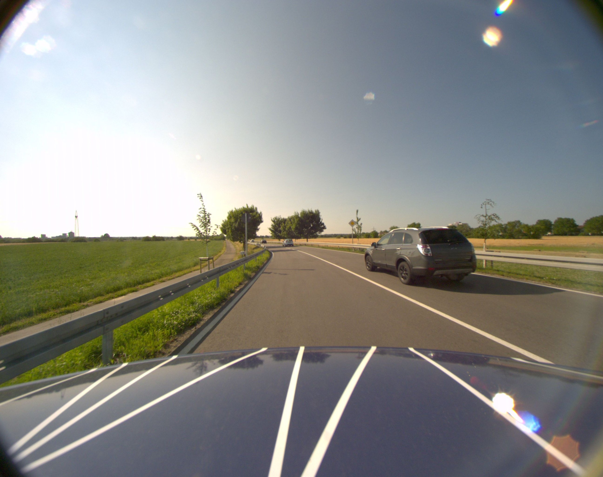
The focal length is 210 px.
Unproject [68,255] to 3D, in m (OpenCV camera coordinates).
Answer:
(-46.24, 2.97, 41.87)

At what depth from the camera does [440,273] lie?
4845 millimetres

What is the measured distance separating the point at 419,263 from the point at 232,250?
54920mm

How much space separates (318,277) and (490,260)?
5845mm

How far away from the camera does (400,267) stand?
666 cm

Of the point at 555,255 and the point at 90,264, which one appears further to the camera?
the point at 555,255

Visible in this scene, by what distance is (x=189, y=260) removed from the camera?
99.9 ft

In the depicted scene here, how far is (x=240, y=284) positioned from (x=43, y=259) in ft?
166

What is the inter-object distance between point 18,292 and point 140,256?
88.8ft

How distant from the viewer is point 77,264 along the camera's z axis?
27450 mm

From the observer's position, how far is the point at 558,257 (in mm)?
32307

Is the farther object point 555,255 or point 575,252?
point 575,252

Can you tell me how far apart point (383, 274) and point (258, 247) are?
35781mm

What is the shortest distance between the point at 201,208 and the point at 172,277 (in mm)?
11264

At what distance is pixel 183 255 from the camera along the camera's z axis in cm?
3851

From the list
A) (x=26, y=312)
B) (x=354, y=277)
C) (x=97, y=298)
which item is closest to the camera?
(x=354, y=277)

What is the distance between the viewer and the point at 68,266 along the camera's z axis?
2570cm

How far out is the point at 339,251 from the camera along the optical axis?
72.5 ft

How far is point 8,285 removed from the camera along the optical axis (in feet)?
51.4

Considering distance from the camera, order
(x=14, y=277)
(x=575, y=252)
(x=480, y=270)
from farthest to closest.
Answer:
(x=575, y=252), (x=14, y=277), (x=480, y=270)

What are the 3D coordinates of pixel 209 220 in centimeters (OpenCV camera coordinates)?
(-528, -115, 1196)

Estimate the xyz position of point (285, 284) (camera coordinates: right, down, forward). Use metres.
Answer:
(-0.63, 1.62, 7.90)

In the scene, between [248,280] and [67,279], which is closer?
[248,280]
